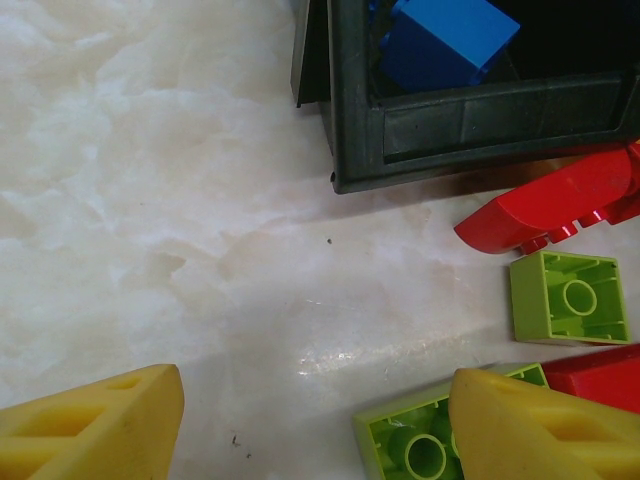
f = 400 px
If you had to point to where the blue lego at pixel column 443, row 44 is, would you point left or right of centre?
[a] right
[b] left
a
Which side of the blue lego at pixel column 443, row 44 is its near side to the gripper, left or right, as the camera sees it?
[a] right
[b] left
b
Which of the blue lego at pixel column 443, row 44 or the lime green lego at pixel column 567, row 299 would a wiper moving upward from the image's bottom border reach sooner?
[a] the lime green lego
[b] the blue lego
a
